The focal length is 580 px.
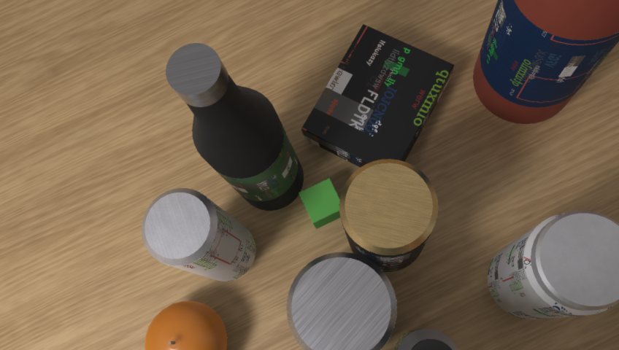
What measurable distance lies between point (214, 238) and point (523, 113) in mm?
282

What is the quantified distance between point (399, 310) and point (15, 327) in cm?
34.0

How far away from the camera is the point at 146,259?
52.5 centimetres

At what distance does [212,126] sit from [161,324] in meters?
0.186

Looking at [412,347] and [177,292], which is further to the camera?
[177,292]

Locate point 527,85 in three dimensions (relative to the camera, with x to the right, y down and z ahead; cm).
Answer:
(16.6, -6.8, 44.5)

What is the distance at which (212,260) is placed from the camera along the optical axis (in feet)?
1.342

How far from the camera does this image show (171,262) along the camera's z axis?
15.18 inches

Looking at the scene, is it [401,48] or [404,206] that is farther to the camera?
[401,48]

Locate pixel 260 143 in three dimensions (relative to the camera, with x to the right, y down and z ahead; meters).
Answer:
(-0.032, -0.021, 0.381)

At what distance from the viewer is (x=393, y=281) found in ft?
1.623

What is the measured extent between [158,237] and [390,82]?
242 mm

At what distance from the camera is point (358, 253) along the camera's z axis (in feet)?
1.445

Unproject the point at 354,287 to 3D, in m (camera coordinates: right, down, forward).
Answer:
(0.030, 0.075, 0.389)

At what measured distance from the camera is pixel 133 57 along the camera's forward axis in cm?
57.9

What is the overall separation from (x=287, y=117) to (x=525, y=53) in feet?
0.725

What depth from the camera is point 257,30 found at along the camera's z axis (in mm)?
571

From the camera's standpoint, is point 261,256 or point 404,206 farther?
point 261,256

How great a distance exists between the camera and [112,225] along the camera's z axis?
0.536 meters

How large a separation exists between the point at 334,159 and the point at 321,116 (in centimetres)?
4.4

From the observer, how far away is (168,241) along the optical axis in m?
0.387
